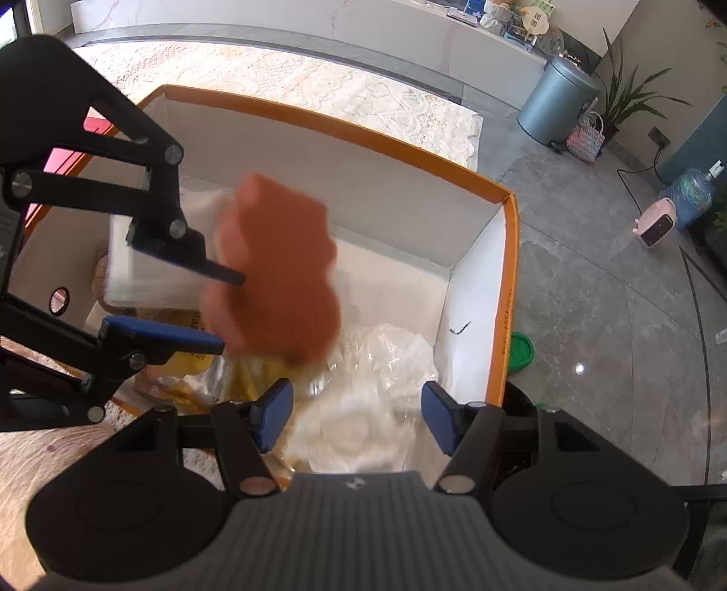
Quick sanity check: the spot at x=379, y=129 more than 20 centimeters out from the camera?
Yes.
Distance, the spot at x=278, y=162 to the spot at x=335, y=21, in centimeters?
153.6 centimeters.
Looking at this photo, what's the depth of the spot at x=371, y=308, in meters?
0.278 meters.
